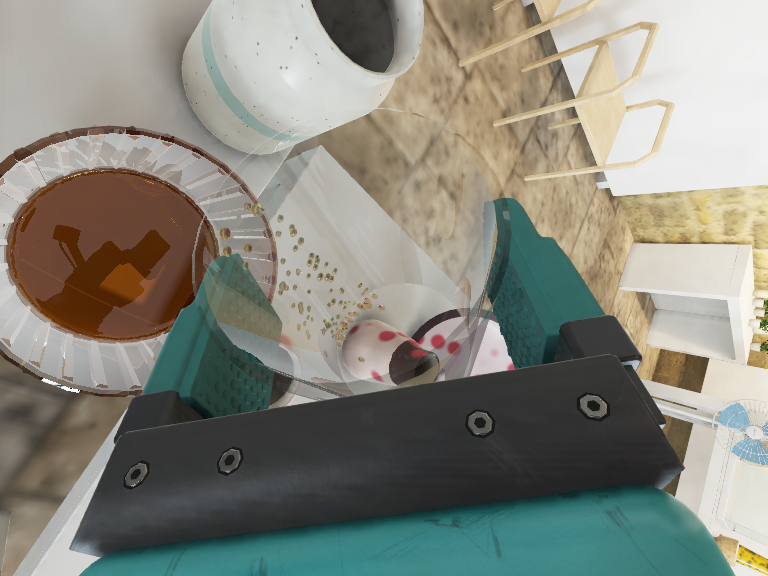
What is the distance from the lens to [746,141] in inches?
78.54

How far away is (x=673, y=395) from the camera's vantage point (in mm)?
3090

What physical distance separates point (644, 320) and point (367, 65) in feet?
14.957

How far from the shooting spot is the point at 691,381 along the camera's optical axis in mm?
4077

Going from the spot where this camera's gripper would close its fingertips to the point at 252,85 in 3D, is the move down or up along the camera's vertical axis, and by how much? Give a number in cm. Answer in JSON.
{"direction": "up", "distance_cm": 13.2}

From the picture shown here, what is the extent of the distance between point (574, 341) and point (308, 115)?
0.248m

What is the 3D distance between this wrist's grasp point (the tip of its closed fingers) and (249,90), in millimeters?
206

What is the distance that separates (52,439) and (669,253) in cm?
402.3

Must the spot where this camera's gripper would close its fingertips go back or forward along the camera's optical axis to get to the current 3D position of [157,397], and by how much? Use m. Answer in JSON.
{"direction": "back", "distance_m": 0.047}

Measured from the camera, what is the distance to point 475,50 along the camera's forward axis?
176.2cm

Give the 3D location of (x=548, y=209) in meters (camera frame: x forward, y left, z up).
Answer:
(2.365, -1.050, 0.501)

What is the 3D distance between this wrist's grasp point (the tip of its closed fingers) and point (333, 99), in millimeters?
169

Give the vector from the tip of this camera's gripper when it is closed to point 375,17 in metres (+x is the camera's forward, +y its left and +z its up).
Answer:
(0.160, 0.002, 0.207)

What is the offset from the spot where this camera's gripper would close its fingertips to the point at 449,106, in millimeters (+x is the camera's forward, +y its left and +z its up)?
(1558, -304, 822)

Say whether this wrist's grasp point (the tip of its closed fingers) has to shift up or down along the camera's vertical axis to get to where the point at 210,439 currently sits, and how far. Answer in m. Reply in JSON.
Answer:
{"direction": "down", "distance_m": 0.034}

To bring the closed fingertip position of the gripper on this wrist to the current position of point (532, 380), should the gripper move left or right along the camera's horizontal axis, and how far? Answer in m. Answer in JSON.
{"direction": "right", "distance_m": 0.030}

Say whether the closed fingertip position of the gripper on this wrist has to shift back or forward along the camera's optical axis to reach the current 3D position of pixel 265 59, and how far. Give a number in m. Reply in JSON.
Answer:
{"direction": "forward", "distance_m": 0.096}

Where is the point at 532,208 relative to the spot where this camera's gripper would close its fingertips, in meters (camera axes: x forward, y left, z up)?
(2.109, -0.903, 0.474)

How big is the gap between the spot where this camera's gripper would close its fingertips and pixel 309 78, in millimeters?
167

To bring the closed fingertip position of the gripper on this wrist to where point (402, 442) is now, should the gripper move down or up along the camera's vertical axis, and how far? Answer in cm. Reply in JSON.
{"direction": "down", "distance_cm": 3.2}
